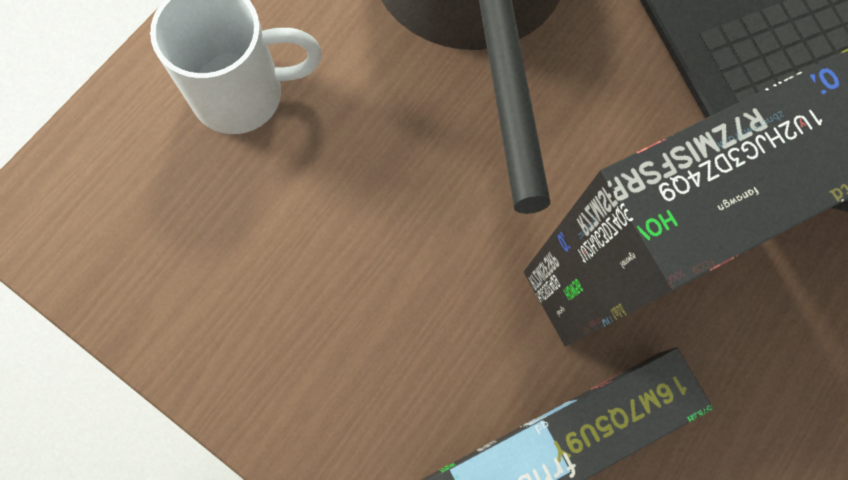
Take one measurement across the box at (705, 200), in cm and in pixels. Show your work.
True span: about 6.1 cm
Edge pixels: (672, 135), (735, 257)
Apparent span = sqrt((735 - 672)^2 + (257 - 135)^2) = 137 px
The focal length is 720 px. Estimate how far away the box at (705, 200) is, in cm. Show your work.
Distance from the camera = focal length * true span / apparent span = 720 * 6.1 / 137 = 32.1 cm
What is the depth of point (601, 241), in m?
0.362
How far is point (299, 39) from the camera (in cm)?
49.3
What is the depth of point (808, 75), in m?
0.340
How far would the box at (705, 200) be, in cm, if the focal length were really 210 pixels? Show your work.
Distance from the camera = focal length * true span / apparent span = 210 * 6.1 / 137 = 9.4 cm
